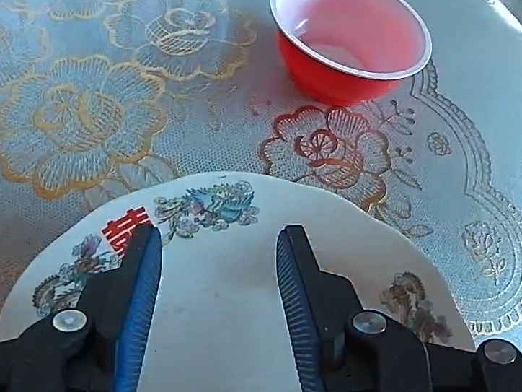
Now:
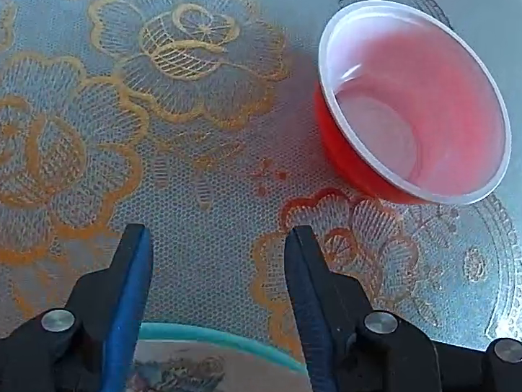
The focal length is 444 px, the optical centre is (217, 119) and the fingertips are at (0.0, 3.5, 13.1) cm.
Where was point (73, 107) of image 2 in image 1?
[107, 84]
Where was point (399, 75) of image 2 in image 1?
[339, 19]
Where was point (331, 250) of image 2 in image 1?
[317, 146]
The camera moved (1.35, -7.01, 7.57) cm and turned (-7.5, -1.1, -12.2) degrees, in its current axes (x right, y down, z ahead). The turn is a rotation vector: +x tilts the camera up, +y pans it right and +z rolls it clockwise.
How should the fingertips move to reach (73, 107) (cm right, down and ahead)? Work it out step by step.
Match in image 1: (107, 84)
Lens distortion: small
With the camera's turn undone = (107, 84) rotated by (7.5, 1.1, 12.2) degrees = (130, 3)
Disparity in y = 3 − 107 = -104 px
Pixels from centre = 3 − 119 = -116 px
Depth = (focal length × move down − pixels from centre × move ahead) ÷ disparity = (444 × (-7.01) − (-116) × 7.57) ÷ (-104) = (-3112.44 − (-878.12)) ÷ (-104) = -2234.32 ÷ (-104) = 21.5 cm
Right of the camera ≈ -7.2 cm
Down from the camera ≈ -0.6 cm
Offset = (right, down, depth) − fingertips = (-7.2, -0.6, 21.5) − (0.0, 3.5, 13.1) = (-7.2, -4.1, 8.4) cm
Between the fingers? no
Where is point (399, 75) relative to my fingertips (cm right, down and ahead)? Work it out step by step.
Match in image 1: (339, 19)
Lens distortion: significant, but it mostly cancels in the depth
With the camera's turn undone = (339, 19) rotated by (7.5, 1.1, 12.2) degrees = (378, -14)
Disparity in y = -14 − 75 = -89 px
Pixels from centre = -14 − 119 = -133 px
Depth = (focal length × move down − pixels from centre × move ahead) ÷ disparity = (444 × (-7.01) − (-133) × 7.57) ÷ (-89) = (-3112.44 − (-1006.81)) ÷ (-89) = -2105.63 ÷ (-89) = 23.7 cm
Right of the camera ≈ 10.3 cm
Down from the camera ≈ -2.5 cm
Offset = (right, down, depth) − fingertips = (10.3, -2.5, 23.7) − (0.0, 3.5, 13.1) = (10.3, -6.0, 10.6) cm
Between the fingers? no
